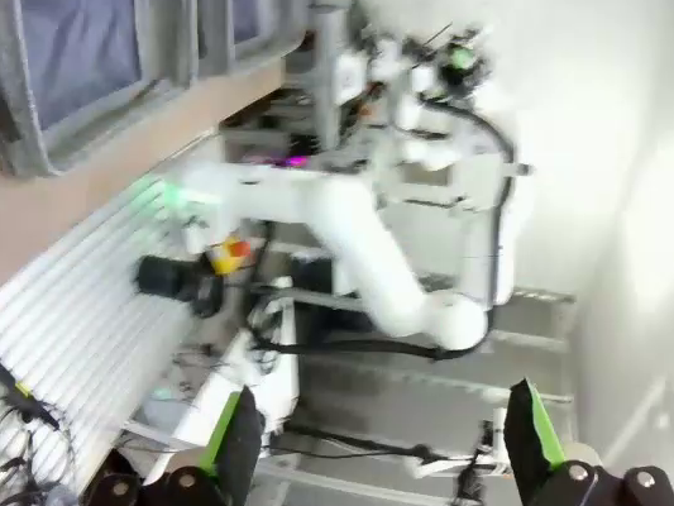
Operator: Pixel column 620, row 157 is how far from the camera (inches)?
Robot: 126.0
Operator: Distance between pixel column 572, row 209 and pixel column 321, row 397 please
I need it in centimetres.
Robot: 257.9
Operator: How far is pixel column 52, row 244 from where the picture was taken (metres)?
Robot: 0.615
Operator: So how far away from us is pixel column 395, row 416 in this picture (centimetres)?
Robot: 306.1
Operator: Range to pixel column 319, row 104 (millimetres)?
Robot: 1837
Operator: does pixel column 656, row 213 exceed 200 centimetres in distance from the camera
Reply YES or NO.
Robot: YES
